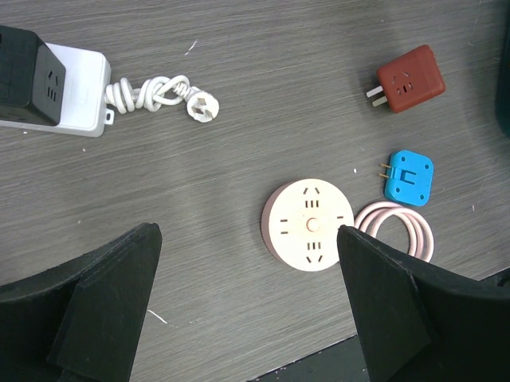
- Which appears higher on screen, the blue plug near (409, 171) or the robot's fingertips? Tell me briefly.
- In the image, the blue plug near (409, 171) appears higher than the robot's fingertips.
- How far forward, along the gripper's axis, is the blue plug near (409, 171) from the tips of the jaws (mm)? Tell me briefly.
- 185 millimeters forward.
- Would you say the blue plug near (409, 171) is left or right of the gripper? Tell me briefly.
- Right, I think.
